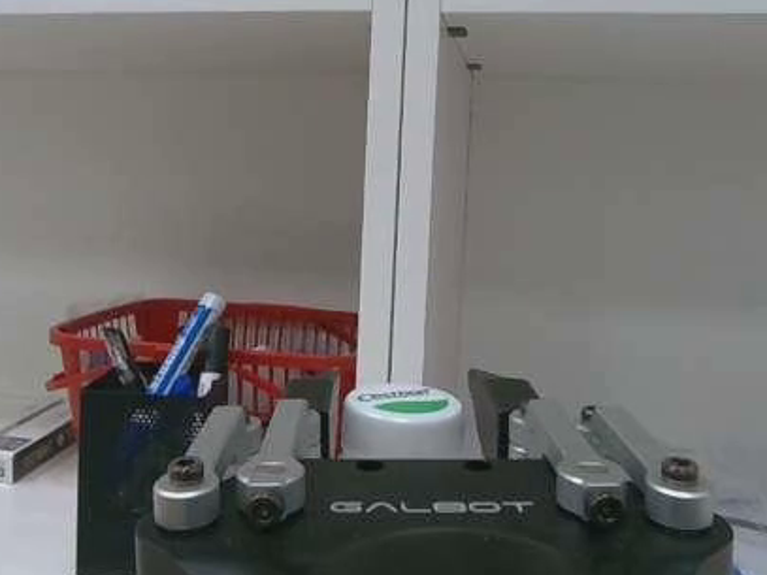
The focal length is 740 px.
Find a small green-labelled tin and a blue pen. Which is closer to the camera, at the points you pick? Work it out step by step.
Small green-labelled tin: at (402, 419), depth ≈ 18.4 cm
Blue pen: at (185, 344), depth ≈ 46.9 cm
Depths: 18.4 < 46.9
Closer: small green-labelled tin
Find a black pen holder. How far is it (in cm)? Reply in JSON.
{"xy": [138, 481], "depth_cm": 41.3}
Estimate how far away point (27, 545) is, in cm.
45.1
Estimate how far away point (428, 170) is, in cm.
40.5
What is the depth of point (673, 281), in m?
0.60
